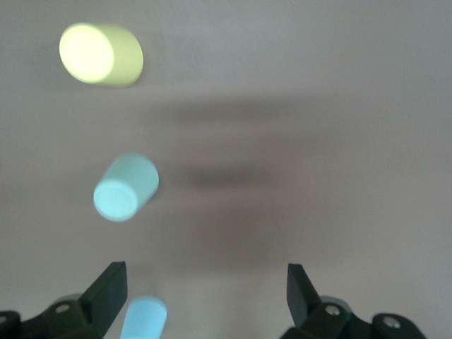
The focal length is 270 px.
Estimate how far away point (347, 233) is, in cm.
45.7
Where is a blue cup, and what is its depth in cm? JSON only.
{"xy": [128, 185], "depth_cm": 33.6}
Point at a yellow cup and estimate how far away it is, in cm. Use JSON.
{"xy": [101, 54], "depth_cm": 28.1}
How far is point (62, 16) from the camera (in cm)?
33.9
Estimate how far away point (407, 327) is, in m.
0.093
